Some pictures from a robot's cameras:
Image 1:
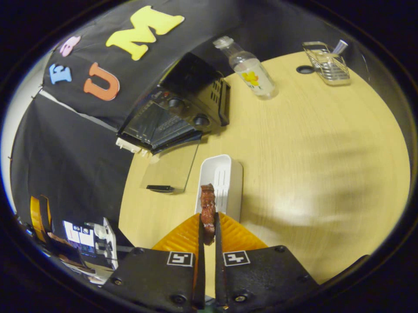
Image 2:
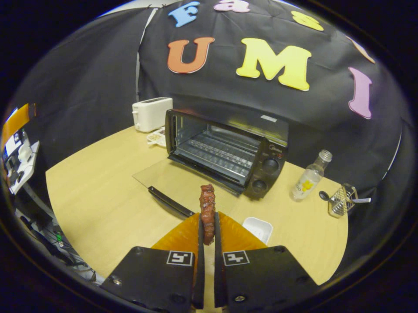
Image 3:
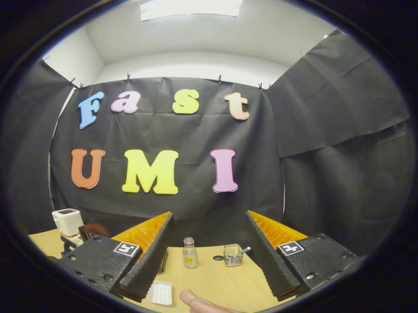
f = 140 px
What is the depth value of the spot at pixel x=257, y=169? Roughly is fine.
90 cm
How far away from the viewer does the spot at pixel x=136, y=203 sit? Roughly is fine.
72 cm
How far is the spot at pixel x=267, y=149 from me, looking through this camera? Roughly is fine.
94 cm
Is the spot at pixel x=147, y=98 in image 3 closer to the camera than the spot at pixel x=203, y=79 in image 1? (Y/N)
N
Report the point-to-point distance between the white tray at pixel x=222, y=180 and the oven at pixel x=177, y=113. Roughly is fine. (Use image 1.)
19 cm
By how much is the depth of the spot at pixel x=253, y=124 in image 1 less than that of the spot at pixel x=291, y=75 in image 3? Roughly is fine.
44 cm
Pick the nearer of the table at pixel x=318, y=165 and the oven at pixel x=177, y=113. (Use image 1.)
the table
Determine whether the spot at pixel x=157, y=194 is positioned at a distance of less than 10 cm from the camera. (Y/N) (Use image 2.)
N
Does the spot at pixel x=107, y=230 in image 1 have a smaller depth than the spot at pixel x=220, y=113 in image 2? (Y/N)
N
